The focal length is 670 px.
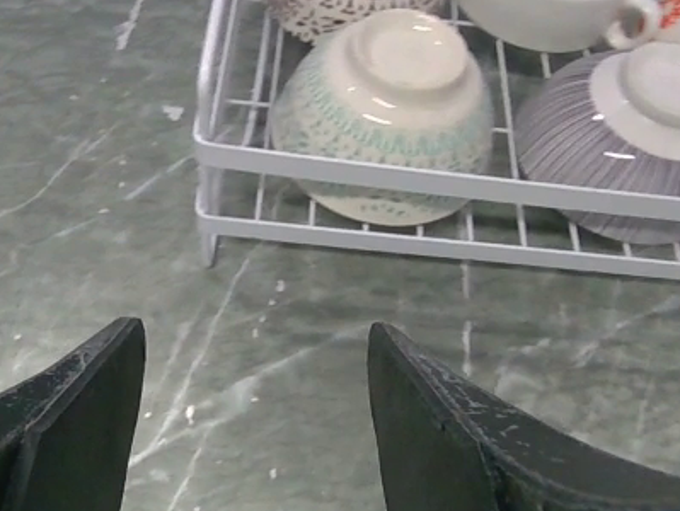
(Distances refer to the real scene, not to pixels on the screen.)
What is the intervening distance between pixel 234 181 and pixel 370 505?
0.191 m

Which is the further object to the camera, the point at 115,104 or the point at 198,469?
the point at 115,104

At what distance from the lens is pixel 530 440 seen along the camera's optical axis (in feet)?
0.300

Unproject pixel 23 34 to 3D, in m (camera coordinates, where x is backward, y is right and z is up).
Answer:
(-0.419, -0.209, 0.146)

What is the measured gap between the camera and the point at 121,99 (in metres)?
0.404

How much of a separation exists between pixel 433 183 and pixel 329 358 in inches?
4.42

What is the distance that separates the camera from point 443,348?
1.166 ft

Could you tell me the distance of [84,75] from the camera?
40.9 cm

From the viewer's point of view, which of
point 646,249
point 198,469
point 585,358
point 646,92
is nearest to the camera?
point 198,469

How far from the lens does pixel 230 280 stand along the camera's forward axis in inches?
13.97

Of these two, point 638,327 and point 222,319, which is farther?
point 638,327

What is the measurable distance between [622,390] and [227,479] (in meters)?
0.207

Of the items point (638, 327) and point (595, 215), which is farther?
point (638, 327)

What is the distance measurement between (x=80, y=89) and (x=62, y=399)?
0.355 metres

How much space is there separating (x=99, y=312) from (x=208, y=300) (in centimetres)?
5.7

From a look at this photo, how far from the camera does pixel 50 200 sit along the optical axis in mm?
360

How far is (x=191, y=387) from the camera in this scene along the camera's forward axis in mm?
321

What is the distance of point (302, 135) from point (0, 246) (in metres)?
0.174

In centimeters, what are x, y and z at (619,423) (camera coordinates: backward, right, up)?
(-35.1, 13.9, -8.4)

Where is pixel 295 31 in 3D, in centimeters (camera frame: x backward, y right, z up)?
(-38.7, -2.6, 13.0)

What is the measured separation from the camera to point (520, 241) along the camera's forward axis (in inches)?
15.52

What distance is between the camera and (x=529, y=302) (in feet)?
1.241

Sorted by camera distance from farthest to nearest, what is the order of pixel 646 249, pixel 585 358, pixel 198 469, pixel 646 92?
pixel 646 249 → pixel 585 358 → pixel 646 92 → pixel 198 469
